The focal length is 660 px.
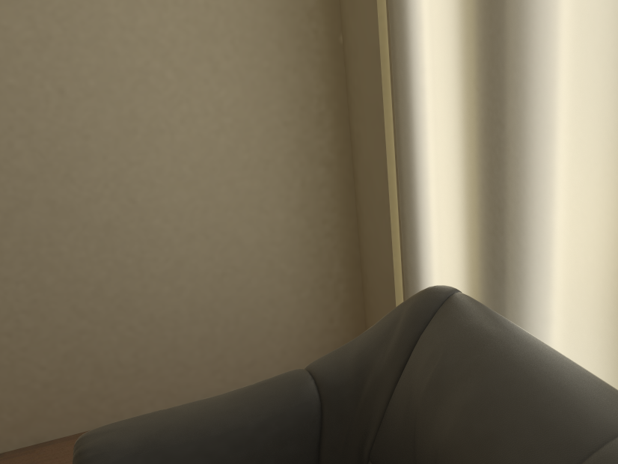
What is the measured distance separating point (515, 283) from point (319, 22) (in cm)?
126

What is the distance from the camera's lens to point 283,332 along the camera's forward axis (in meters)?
2.68

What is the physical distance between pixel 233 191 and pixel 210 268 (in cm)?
31

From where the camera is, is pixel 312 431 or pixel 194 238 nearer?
pixel 312 431

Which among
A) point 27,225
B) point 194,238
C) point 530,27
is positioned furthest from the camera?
point 194,238

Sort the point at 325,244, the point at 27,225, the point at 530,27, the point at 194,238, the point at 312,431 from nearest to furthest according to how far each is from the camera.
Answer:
the point at 530,27, the point at 312,431, the point at 27,225, the point at 194,238, the point at 325,244

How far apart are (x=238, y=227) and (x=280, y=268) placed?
0.24 m

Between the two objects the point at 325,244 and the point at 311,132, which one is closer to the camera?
the point at 311,132

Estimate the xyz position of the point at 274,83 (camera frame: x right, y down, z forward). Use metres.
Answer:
(-0.12, -0.53, 2.36)

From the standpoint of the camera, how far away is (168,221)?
2404mm

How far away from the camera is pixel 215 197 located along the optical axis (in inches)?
95.5

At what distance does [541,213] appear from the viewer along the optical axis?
138 cm

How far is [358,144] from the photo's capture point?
96.0 inches

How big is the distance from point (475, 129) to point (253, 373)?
1530mm

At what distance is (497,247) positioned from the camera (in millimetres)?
1578

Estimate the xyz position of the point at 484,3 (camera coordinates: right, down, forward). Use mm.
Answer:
(381, -496, 1424)

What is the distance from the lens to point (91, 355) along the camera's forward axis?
97.6 inches

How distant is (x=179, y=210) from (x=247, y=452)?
1155 millimetres

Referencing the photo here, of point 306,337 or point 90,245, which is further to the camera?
point 306,337

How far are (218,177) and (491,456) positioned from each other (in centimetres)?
163

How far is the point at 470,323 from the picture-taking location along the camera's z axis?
1269 millimetres

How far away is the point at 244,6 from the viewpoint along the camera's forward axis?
2247 mm

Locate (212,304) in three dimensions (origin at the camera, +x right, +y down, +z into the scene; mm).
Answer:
(-371, 279, 2556)
